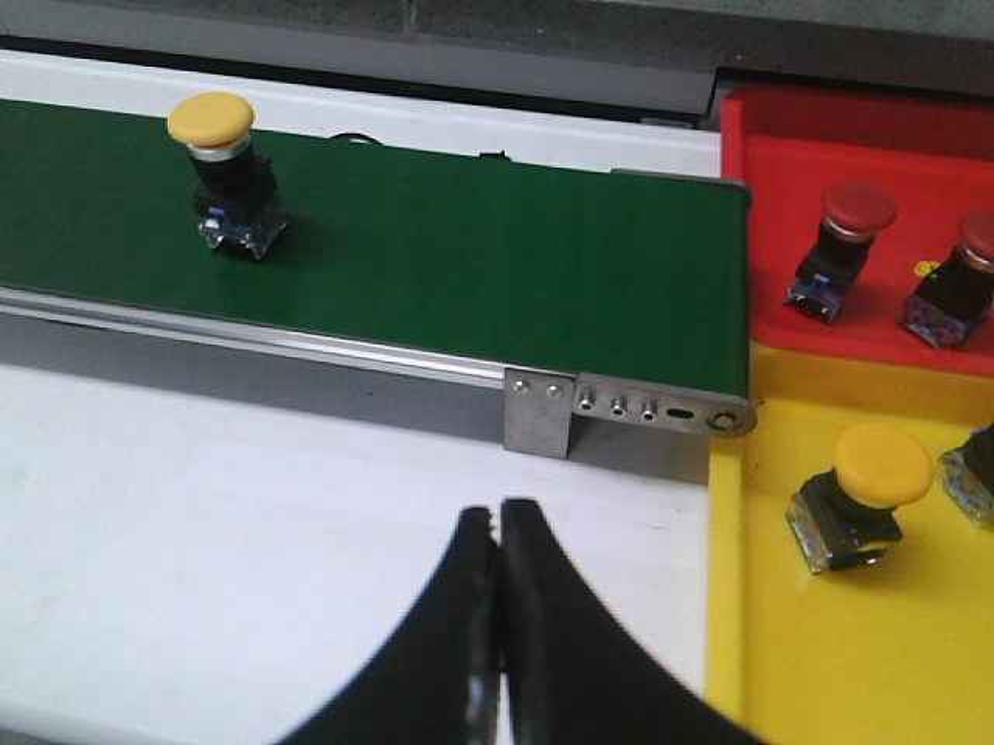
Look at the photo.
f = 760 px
**Question:** Which thirds line would the yellow button seen at <881, 464> have to cross the centre of the frame to reach: left or right?
**Answer:** left

**Question:** To spot the yellow button seen at <881, 464> near the end of an edge-to-edge sweep of the photo, should the sweep begin at the left or right edge?
**Answer:** left

